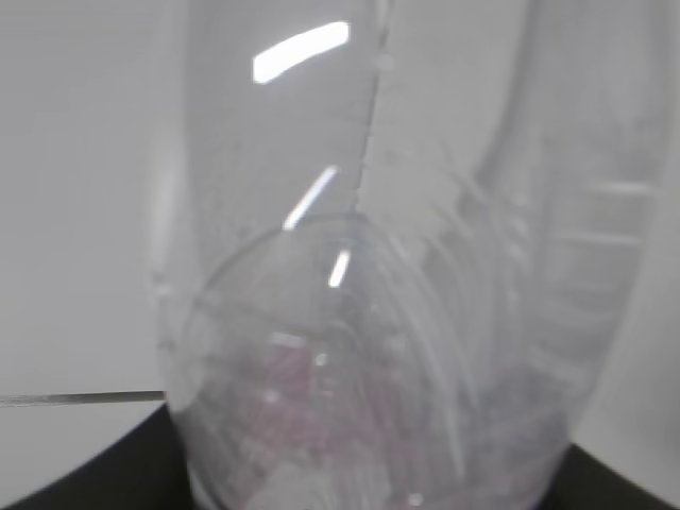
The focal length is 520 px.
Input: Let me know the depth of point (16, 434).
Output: 33.2 centimetres
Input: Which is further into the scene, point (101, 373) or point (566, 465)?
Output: point (101, 373)
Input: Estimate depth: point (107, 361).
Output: 33.4 centimetres
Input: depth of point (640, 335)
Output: 29.5 centimetres
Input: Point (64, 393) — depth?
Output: 33.4 centimetres
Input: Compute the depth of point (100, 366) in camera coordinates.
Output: 33.3 centimetres
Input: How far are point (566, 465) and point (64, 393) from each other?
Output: 33.7 centimetres
